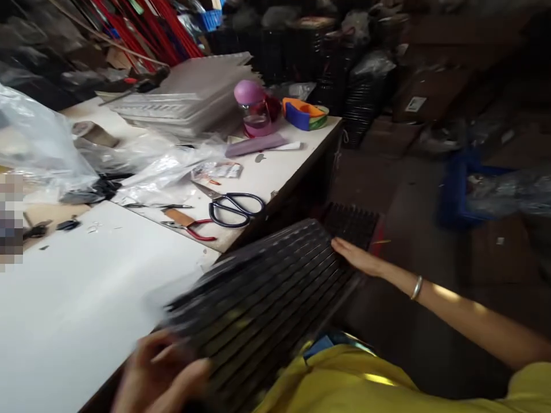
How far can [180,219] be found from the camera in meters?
0.357

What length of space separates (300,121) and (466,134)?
1558 millimetres

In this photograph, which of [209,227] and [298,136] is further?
[298,136]

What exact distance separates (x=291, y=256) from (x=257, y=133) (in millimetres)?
437

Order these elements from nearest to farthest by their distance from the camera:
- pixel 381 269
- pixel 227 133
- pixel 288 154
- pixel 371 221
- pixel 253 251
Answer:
pixel 253 251 → pixel 381 269 → pixel 288 154 → pixel 227 133 → pixel 371 221

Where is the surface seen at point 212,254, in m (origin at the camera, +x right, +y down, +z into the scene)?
(-0.099, 0.102, 0.294)

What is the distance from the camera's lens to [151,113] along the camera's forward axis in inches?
16.38

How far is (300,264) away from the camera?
314 millimetres

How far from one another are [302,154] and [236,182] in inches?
7.29

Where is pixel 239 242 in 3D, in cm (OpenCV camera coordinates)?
(-6.2, 8.3, 31.9)

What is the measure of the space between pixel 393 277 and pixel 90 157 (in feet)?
2.460

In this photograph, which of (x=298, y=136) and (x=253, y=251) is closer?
(x=253, y=251)

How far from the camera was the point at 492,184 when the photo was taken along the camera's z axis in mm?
944

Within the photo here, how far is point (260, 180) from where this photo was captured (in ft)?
1.298

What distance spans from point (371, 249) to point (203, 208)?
52.1 cm

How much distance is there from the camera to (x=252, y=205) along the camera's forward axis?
1.154 feet

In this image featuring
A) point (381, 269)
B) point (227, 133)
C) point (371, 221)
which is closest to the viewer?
point (381, 269)

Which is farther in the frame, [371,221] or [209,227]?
[371,221]

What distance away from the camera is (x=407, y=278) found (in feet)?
0.993

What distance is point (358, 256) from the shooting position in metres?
0.350

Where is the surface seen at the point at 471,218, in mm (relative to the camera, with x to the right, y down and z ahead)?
(1010, 84, 843)

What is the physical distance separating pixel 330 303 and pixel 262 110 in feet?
1.944

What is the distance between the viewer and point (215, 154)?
0.439m
